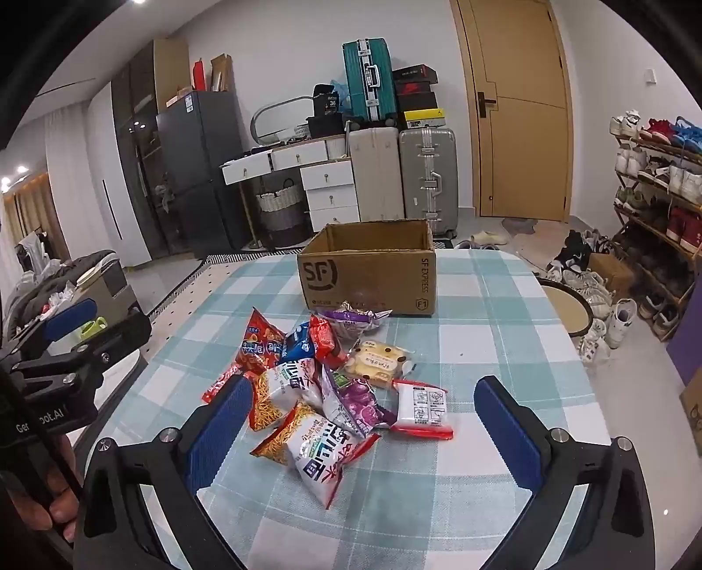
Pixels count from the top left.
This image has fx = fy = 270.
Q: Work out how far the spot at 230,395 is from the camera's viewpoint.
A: Approx. 9 cm.
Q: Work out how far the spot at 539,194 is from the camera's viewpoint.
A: Approx. 212 cm.
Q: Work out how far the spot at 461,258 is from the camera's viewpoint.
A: Approx. 60 cm.
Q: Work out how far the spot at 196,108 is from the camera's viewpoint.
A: Approx. 152 cm.
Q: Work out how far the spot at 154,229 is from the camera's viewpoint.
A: Approx. 237 cm.
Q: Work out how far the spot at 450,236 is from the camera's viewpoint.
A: Approx. 190 cm.
